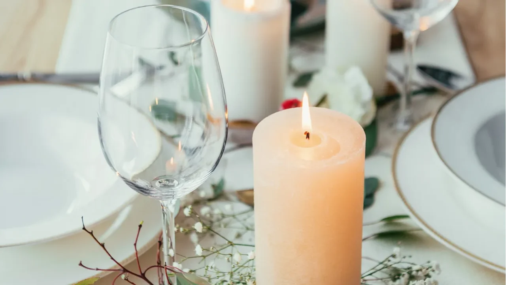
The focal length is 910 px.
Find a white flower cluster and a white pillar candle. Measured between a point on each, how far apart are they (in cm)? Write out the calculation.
White flower cluster: pixel (344, 93), depth ≈ 75.2 cm
White pillar candle: pixel (307, 197), depth ≈ 53.6 cm
Gap in the image plane ≈ 8.4 cm
Depth gap = 75.2 - 53.6 = 21.6 cm
Distance = √(gap in the image plane² + depth gap²) = √(8.4² + 21.6²) = 23.2 cm
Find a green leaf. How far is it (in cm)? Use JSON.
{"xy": [389, 234], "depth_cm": 66.2}
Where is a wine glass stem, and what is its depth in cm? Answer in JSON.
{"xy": [408, 79], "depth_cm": 80.6}
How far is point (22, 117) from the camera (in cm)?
76.7
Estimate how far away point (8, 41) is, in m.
0.95
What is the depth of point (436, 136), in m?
0.68
